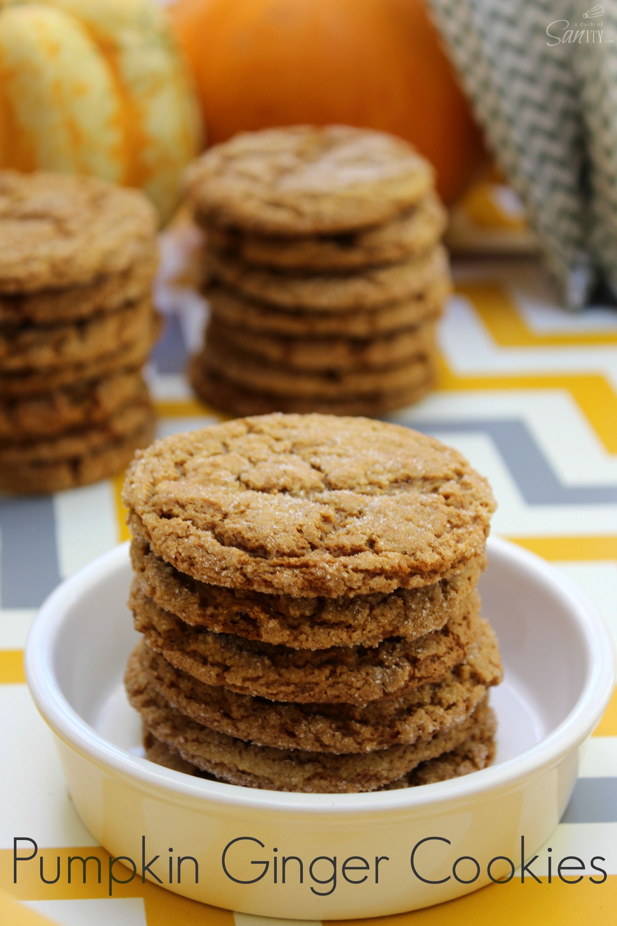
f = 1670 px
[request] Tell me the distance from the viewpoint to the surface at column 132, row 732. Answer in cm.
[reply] approximately 37.2 cm
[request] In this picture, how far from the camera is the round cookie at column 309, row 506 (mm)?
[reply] approximately 333 mm
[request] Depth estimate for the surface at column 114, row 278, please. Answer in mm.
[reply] approximately 473 mm
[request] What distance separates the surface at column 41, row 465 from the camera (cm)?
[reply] approximately 49.0 cm
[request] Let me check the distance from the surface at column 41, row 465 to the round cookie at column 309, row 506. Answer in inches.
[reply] approximately 6.9 in
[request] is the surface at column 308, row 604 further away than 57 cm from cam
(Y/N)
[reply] N
